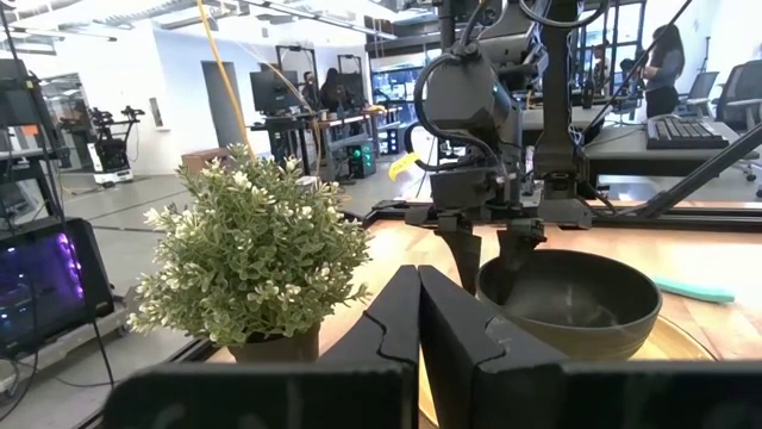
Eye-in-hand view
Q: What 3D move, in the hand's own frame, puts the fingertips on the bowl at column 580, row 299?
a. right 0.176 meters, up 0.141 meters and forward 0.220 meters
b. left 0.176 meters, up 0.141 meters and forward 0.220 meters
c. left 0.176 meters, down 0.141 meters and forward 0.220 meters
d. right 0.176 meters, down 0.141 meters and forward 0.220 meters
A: d.
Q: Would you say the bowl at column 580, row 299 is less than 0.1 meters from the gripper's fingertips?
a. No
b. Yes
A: a.
